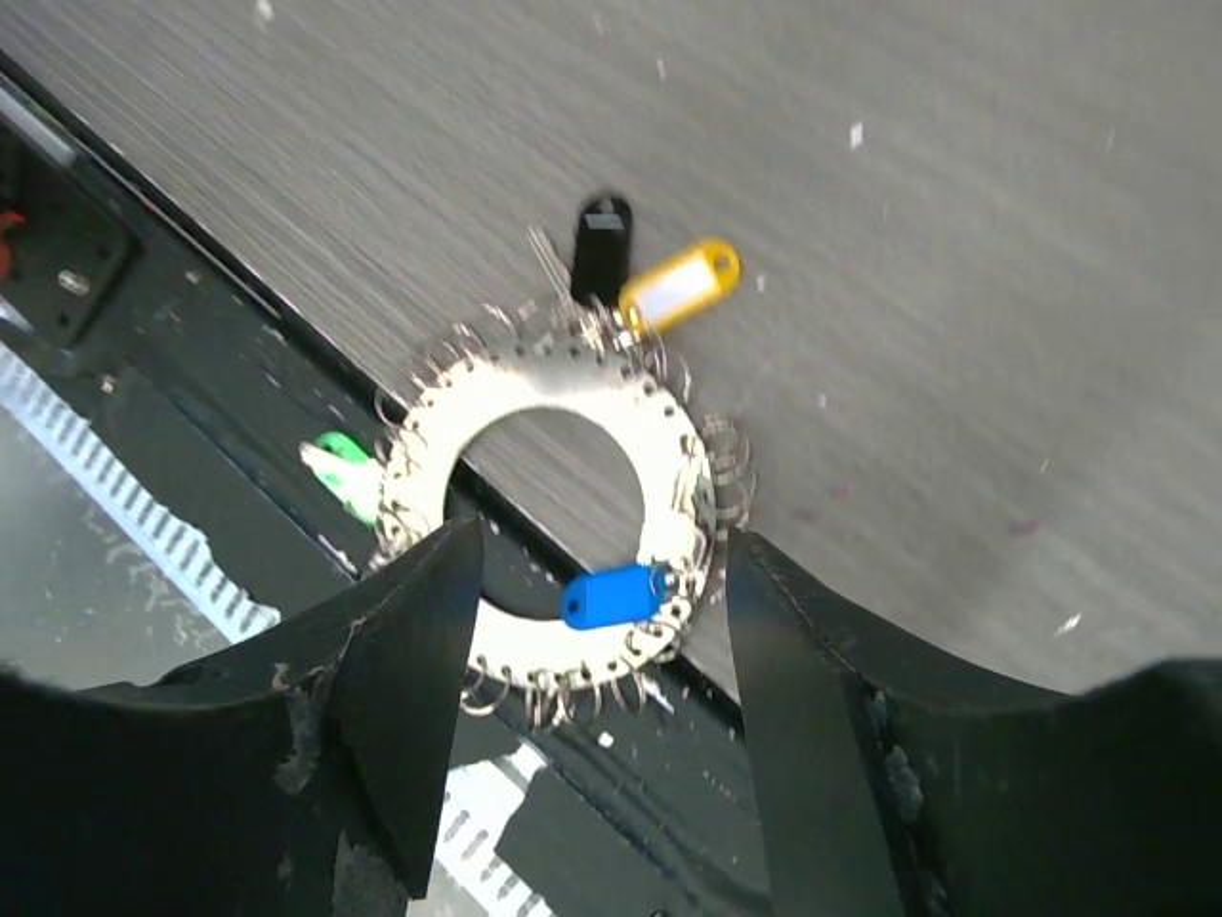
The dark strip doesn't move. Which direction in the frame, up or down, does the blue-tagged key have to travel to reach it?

up

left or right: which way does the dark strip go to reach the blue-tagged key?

right

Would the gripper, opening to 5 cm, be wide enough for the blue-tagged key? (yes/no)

yes

